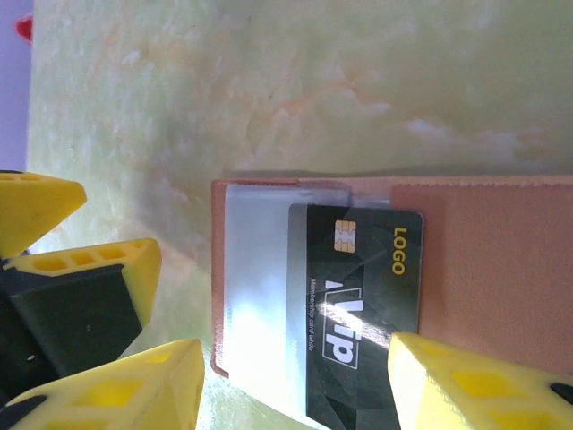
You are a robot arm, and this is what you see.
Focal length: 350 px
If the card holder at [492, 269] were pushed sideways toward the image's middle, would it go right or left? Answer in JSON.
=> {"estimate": "left"}
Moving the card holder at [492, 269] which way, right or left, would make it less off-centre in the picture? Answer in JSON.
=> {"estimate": "left"}
